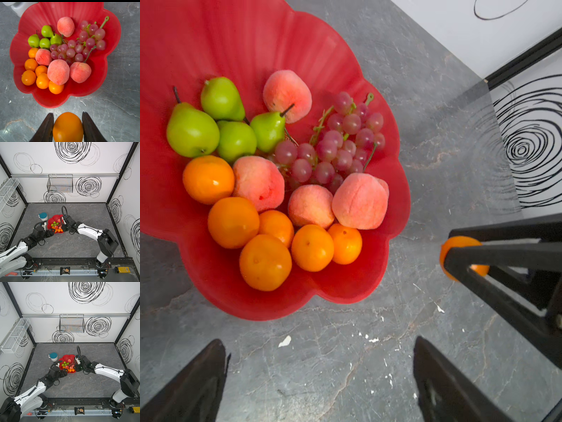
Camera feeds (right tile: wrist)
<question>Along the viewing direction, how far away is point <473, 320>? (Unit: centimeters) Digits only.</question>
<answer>37.0</answer>
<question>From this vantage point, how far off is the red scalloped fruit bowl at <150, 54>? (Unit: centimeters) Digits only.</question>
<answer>13.4</answer>
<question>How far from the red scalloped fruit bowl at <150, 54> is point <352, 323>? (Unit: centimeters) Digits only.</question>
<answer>25.0</answer>
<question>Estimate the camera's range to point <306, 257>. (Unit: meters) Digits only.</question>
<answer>0.162</answer>
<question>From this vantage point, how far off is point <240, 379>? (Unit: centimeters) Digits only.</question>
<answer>15.6</answer>
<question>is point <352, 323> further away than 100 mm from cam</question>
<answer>yes</answer>
